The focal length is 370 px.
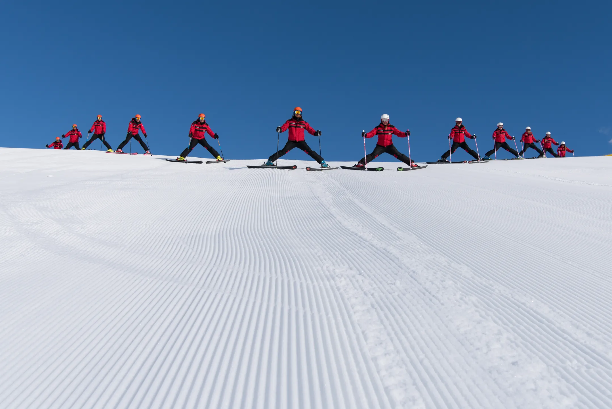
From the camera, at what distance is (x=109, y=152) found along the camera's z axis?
17.6 m

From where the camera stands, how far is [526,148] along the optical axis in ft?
62.7

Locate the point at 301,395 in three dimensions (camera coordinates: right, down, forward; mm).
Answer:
(-17, 772, 1484)

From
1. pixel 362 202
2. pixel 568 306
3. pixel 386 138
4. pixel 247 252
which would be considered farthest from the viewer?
pixel 386 138

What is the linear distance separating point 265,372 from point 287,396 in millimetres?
168

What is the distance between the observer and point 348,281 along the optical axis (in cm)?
257

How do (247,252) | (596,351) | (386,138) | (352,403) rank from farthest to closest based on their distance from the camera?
(386,138) → (247,252) → (596,351) → (352,403)

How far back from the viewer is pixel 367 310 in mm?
2135

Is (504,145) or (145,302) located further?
(504,145)

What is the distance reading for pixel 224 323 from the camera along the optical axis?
2.02 meters

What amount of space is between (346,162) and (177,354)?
14577mm

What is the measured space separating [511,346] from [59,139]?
28.2 meters

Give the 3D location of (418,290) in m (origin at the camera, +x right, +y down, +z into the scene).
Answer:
(0.74, 0.56, 2.41)

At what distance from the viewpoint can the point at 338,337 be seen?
186 cm

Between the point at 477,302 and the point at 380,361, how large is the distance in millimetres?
912

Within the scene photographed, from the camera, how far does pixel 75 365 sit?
1.68 meters

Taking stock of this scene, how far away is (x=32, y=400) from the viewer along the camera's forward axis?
149 centimetres

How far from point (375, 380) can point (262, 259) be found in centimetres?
176

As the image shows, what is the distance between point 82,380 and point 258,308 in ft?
3.04

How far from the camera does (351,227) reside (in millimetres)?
4164

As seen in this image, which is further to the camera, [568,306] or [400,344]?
[568,306]

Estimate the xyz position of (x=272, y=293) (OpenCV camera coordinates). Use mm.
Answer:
(-221, 585, 2422)

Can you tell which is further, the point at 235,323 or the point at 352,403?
the point at 235,323
